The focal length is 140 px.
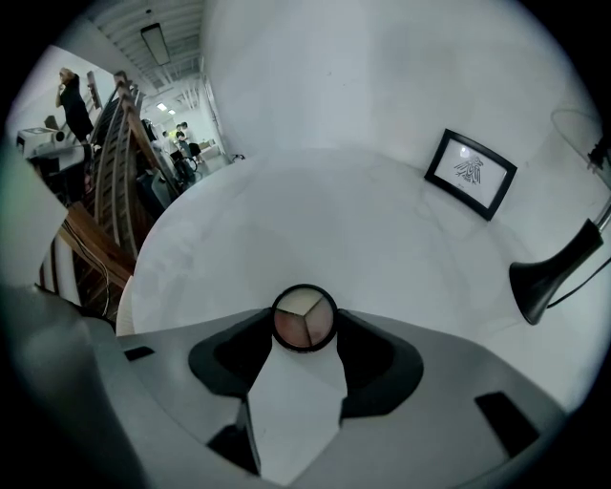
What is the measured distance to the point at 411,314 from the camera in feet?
0.32

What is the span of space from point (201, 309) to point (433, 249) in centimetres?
26.3

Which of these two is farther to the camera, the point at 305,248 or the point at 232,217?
the point at 232,217

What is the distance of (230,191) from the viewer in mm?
261

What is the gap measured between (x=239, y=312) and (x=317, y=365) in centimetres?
8.0

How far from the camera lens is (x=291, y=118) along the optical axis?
0.53 metres

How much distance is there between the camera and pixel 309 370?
8.5 cm

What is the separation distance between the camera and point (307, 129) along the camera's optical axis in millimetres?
493

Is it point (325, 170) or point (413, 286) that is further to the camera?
point (325, 170)

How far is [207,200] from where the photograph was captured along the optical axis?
0.836 ft

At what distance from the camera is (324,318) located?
0.09 m

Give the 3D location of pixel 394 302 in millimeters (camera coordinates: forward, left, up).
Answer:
(108, -79, -54)

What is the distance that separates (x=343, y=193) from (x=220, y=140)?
4.10 meters

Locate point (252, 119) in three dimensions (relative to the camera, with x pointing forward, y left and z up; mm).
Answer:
(866, 401, 937)

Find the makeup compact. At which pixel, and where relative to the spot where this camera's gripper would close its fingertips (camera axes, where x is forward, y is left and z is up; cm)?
(305, 319), offset (-1.5, -0.8, -0.1)

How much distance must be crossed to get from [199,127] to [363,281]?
523.5 cm

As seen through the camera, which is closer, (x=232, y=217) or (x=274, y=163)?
(x=232, y=217)

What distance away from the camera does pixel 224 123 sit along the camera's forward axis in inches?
68.92
